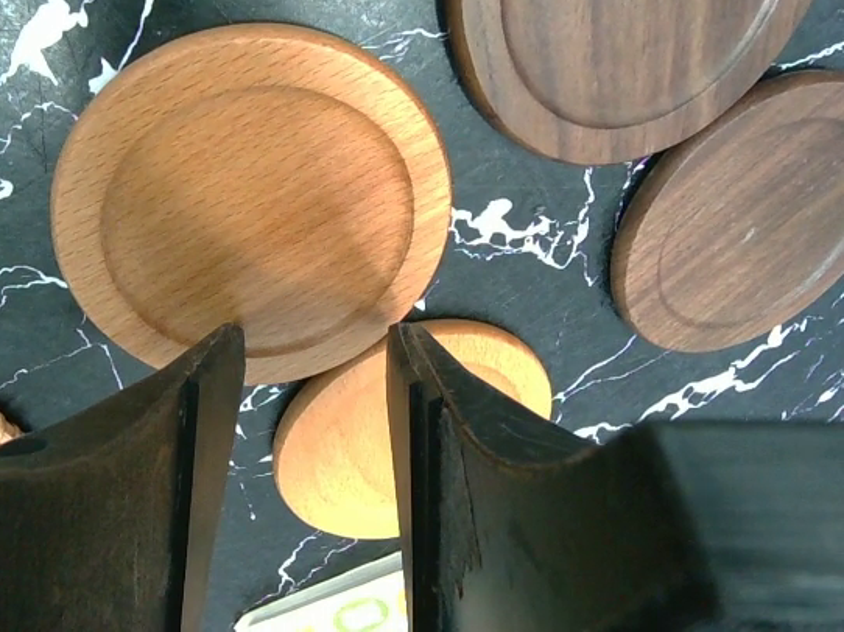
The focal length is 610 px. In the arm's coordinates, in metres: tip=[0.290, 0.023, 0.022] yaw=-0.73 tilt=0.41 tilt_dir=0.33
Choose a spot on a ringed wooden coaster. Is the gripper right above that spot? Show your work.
Ringed wooden coaster: at (254, 179)
Going straight down, the gripper lands at: (309, 320)
Offset right in the picture ≈ -0.012 m
Offset up in the picture ≈ 0.039 m
Picture right, in the arm's axes = (cos(yaw), sin(yaw)) = (cos(-0.73), sin(-0.73)) = (0.745, -0.667)
Picture up, in the arm's axes = (-sin(yaw), cos(yaw)) = (0.667, 0.745)
Move = offset right × picture right + offset up × picture up = -0.012 × (0.745, -0.667) + 0.039 × (0.667, 0.745) = (0.017, 0.037) m
New position = tip + move = (0.290, 0.023) + (0.017, 0.037) = (0.307, 0.060) m
Length of the move = √(0.017² + 0.037²) = 0.041 m
Lined up (within 0.02 m)? 0.041 ≥ 0.02, so no
